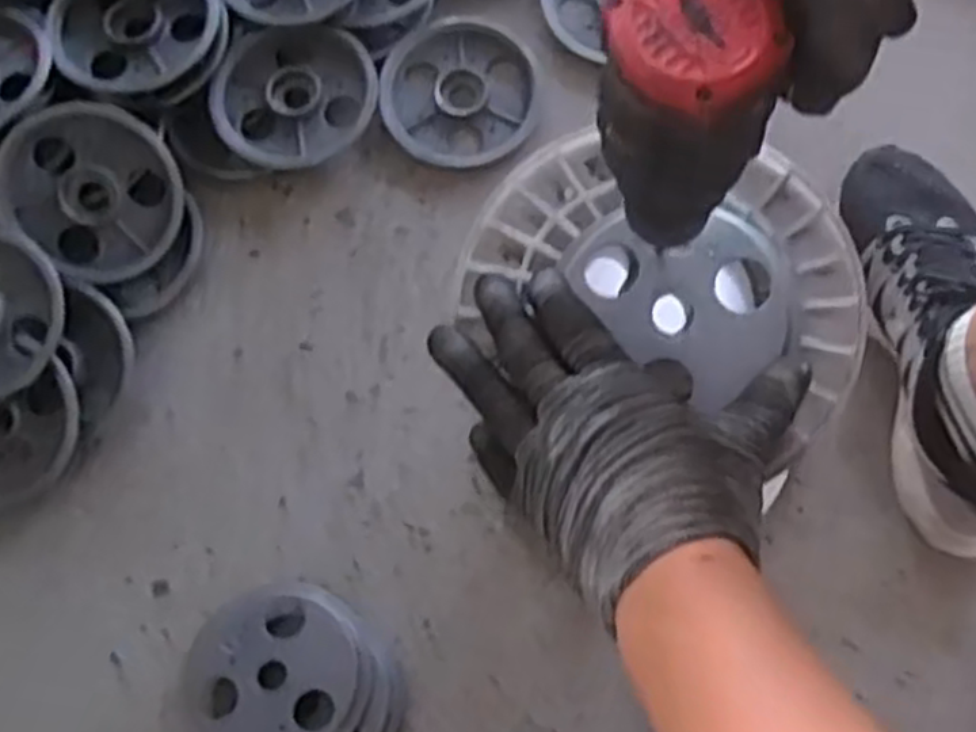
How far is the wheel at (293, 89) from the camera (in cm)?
75.2
